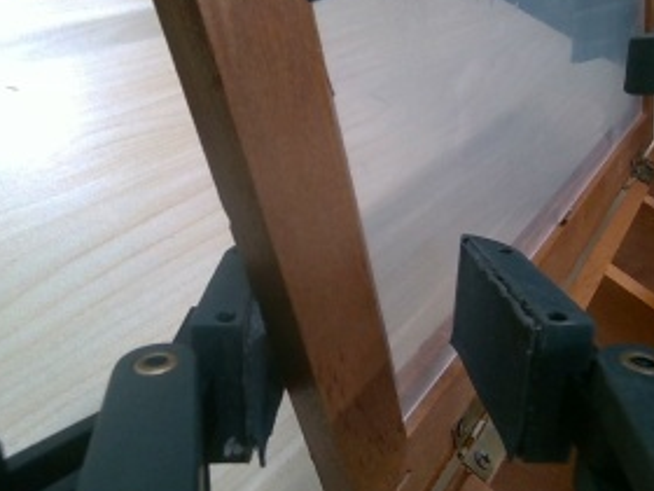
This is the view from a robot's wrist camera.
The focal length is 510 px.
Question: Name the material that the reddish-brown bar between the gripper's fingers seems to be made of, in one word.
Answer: Wood

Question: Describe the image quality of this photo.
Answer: The photo is slightly soft and grainy, with a bright glare at the upper left.

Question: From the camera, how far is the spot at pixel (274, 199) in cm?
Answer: 6.5

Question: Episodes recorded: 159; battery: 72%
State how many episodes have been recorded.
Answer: 159 episodes have been recorded.

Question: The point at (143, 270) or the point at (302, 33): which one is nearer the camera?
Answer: point at (302, 33)

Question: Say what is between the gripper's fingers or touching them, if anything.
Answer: The edge of a wooden frame

